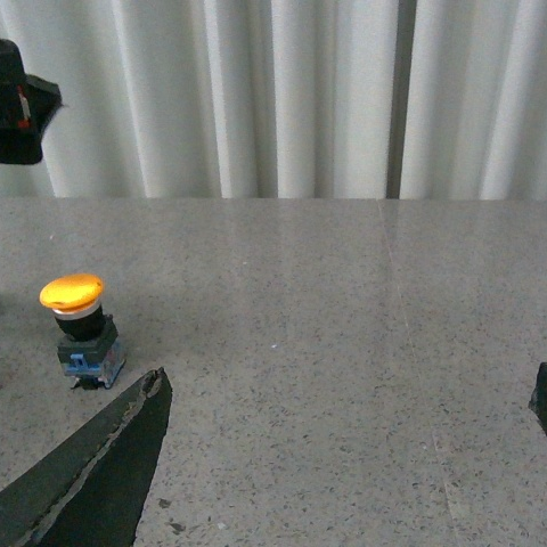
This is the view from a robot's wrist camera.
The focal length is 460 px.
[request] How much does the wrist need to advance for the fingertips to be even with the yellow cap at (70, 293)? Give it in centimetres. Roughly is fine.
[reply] 17 centimetres
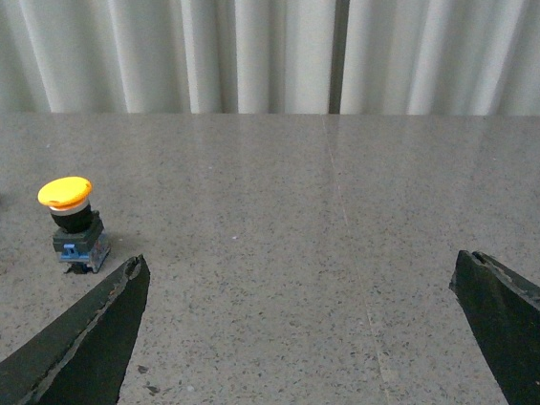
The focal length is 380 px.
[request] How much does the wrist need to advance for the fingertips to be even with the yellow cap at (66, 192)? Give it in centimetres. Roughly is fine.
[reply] 17 centimetres
